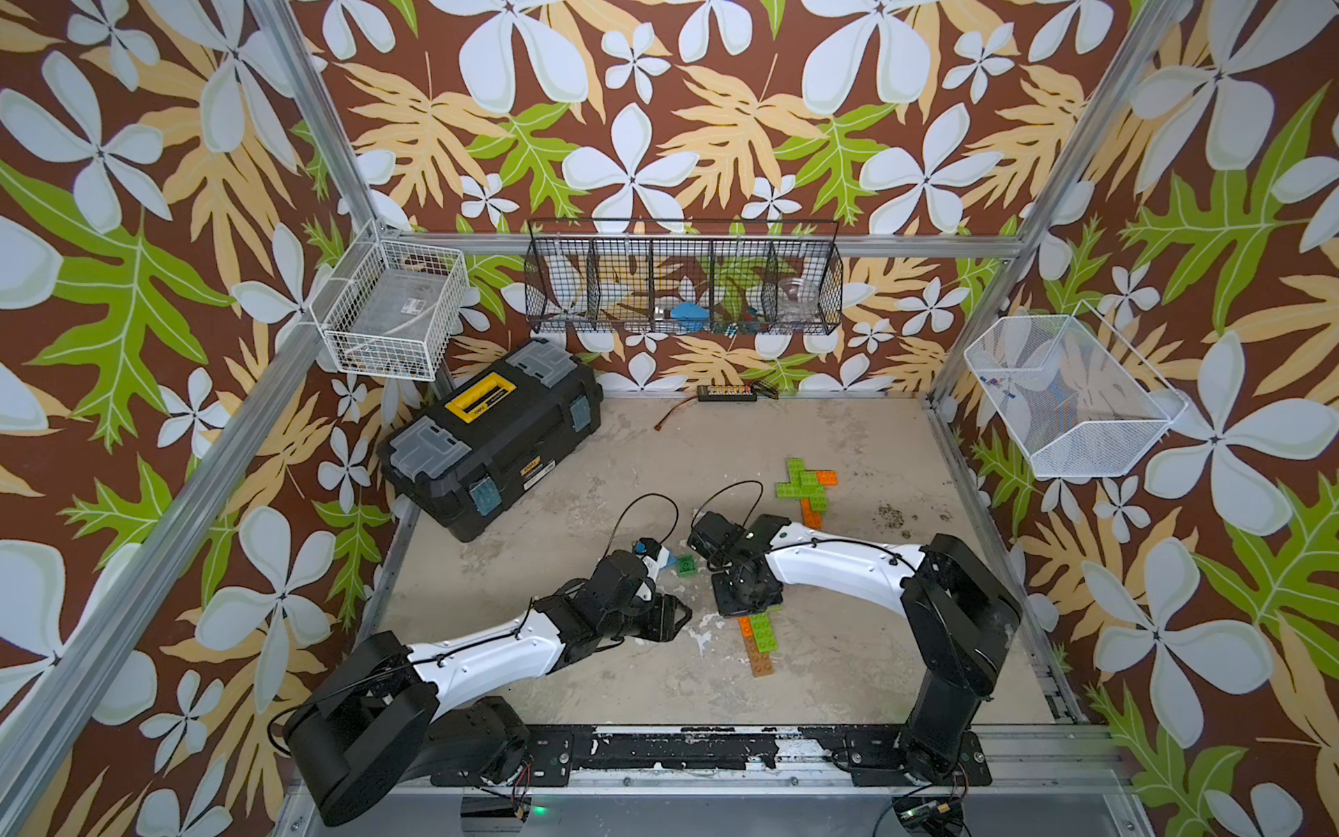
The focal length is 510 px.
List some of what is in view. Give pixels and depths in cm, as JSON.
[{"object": "lime lego brick held", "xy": [803, 484], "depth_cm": 103.3}, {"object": "lime lego brick", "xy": [790, 490], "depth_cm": 104.5}, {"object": "orange lego brick long", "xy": [809, 517], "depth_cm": 101.5}, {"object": "black toolbox yellow handle", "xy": [474, 450], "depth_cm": 90.1}, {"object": "black power strip", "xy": [706, 392], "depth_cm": 122.8}, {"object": "black wire basket", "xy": [629, 277], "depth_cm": 99.4}]
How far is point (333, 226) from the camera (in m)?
0.843
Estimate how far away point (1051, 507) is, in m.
0.896
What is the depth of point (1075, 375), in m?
0.838
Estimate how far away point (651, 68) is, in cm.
74.9
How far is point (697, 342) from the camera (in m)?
1.149
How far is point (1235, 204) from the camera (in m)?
0.603
